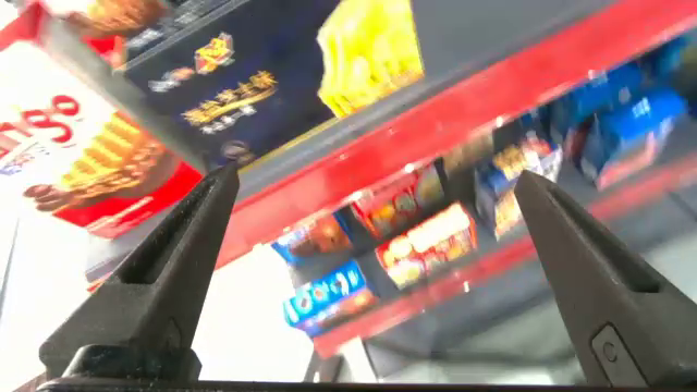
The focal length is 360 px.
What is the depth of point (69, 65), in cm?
14.5
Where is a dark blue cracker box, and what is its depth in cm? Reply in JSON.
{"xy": [225, 70], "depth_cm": 16.1}
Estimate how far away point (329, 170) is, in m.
0.204
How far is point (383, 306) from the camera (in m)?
0.504
